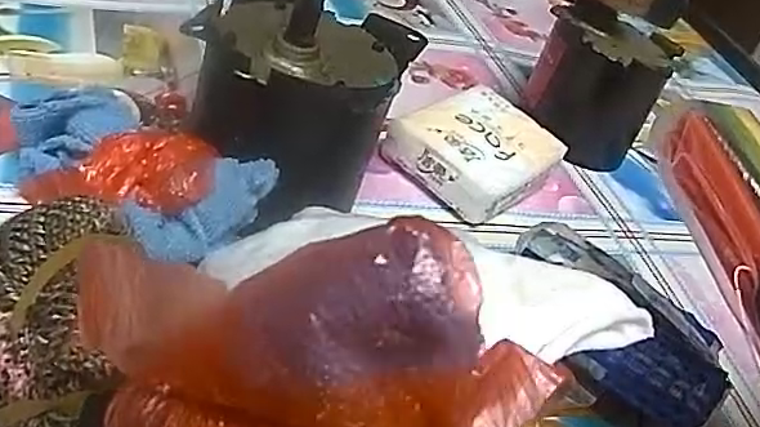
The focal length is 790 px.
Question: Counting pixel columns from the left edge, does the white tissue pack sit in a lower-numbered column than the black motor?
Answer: No.

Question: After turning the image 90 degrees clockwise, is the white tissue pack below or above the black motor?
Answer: Below.

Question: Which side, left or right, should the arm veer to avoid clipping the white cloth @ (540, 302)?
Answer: Left.

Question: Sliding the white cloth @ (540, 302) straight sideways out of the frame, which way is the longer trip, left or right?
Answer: Left.

